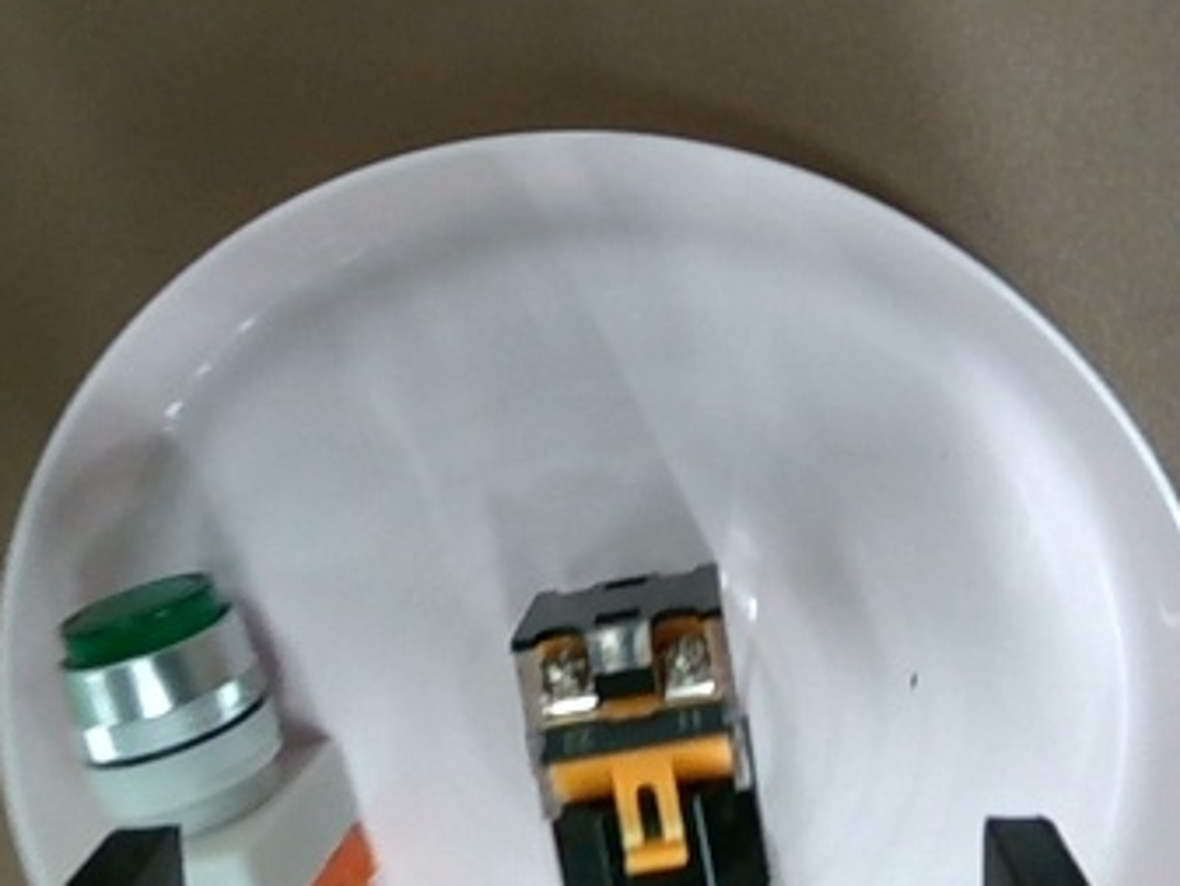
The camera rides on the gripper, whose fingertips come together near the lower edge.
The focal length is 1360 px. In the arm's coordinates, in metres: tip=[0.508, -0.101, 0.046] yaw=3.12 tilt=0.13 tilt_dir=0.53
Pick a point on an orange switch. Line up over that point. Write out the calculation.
Orange switch: at (646, 821)
Going straight down, the gripper lands at: (605, 775)
Gap right in the image ≈ 0.005 m
Gap up in the image ≈ -0.007 m
Image right, in the arm's axes = (cos(yaw), sin(yaw)) = (cos(3.12), sin(3.12)) = (-1.000, 0.022)
Image up, in the arm's axes = (-sin(yaw), cos(yaw)) = (-0.022, -1.000)
Move = gap right × image right + gap up × image up = 0.005 × (-1.000, 0.022) + (-0.007) × (-0.022, -1.000) = (-0.005, 0.007) m
New position = tip + move = (0.508, -0.101) + (-0.005, 0.007) = (0.503, -0.094) m
Distance to move = √((-0.005)² + 0.007²) = 0.009 m
Lined up to begin with (within 0.02 m)? 0.009 < 0.02, so yes
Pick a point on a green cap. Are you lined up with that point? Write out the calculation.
Green cap: at (145, 621)
Going straight down, the gripper lands at: (605, 775)
Gap right in the image ≈ -0.069 m
Gap up in the image ≈ 0.015 m
Image right, in the arm's axes = (cos(yaw), sin(yaw)) = (cos(3.12), sin(3.12)) = (-1.000, 0.022)
Image up, in the arm's axes = (-sin(yaw), cos(yaw)) = (-0.022, -1.000)
Move = gap right × image right + gap up × image up = -0.069 × (-1.000, 0.022) + 0.015 × (-0.022, -1.000) = (0.069, -0.017) m
New position = tip + move = (0.508, -0.101) + (0.069, -0.017) = (0.577, -0.118) m
Distance to move = √(0.069² + (-0.017)²) = 0.071 m
Lined up (within 0.02 m)? 0.071 ≥ 0.02, so no
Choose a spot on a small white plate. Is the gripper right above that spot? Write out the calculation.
Small white plate: at (950, 418)
Going straight down, the gripper lands at: (605, 775)
Gap right in the image ≈ 0.047 m
Gap up in the image ≈ 0.042 m
Image right, in the arm's axes = (cos(yaw), sin(yaw)) = (cos(3.12), sin(3.12)) = (-1.000, 0.022)
Image up, in the arm's axes = (-sin(yaw), cos(yaw)) = (-0.022, -1.000)
Move = gap right × image right + gap up × image up = 0.047 × (-1.000, 0.022) + 0.042 × (-0.022, -1.000) = (-0.048, -0.041) m
New position = tip + move = (0.508, -0.101) + (-0.048, -0.041) = (0.460, -0.142) m
Distance to move = √((-0.048)² + (-0.041)²) = 0.063 m
Lined up (within 0.02 m)? 0.063 ≥ 0.02, so no
